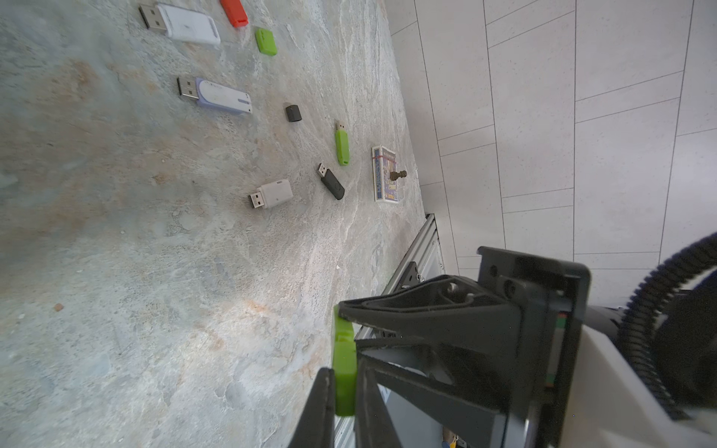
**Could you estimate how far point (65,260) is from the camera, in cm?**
13.1 centimeters

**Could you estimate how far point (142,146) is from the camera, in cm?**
16.1 centimeters

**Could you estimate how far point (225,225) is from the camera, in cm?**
20.5 centimeters

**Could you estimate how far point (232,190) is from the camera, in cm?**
21.2 centimeters

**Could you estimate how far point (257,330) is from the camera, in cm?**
22.5 centimeters

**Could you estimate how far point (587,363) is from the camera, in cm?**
9.9 centimeters

